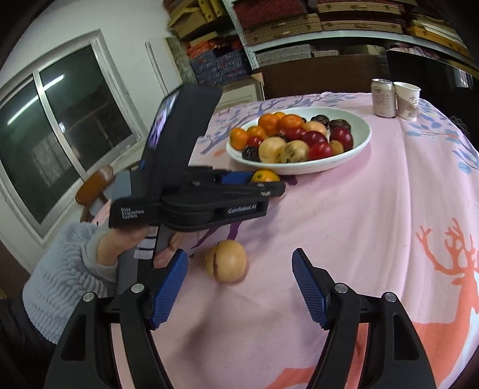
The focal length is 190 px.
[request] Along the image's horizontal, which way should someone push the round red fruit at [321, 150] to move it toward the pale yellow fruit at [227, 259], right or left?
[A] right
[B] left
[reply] [B] left
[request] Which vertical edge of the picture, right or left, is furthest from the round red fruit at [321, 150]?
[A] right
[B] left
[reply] [B] left
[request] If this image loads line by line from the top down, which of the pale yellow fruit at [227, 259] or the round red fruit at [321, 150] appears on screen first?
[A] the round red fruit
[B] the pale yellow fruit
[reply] [A] the round red fruit
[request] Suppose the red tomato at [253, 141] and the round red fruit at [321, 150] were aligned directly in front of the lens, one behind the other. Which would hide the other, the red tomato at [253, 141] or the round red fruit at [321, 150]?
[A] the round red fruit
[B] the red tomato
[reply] [A] the round red fruit
